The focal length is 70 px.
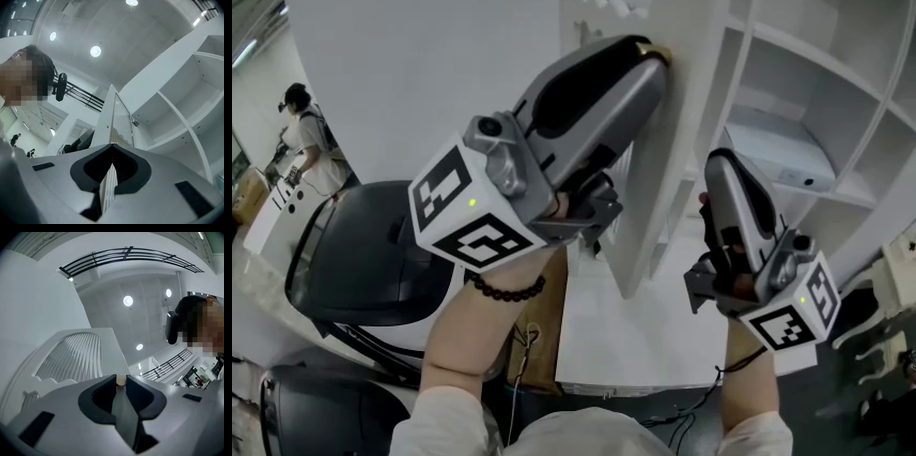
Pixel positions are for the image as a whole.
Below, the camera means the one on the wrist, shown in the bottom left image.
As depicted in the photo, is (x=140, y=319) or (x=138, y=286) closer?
(x=138, y=286)

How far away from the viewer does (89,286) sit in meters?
2.26

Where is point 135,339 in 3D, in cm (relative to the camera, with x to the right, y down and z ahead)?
(193.8, -37.8, 515.8)

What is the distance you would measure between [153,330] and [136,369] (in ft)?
13.70

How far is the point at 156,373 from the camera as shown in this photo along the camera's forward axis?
13.869 ft

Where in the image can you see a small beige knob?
[120, 381]

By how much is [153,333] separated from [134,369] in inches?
159.32

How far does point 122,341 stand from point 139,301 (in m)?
3.15

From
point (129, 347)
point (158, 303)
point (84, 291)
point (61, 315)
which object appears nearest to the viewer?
point (61, 315)

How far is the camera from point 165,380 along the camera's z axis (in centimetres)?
301.7

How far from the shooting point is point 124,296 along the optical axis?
11.492ft

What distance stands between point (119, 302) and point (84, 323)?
3.24 m

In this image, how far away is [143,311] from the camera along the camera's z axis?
4009 millimetres

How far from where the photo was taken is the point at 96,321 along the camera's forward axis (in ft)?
14.14

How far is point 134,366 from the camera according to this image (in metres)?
6.13

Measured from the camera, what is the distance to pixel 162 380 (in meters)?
3.15

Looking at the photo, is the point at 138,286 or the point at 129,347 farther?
the point at 129,347

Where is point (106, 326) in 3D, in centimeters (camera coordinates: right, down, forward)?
(-39.1, -126.3, 452.6)
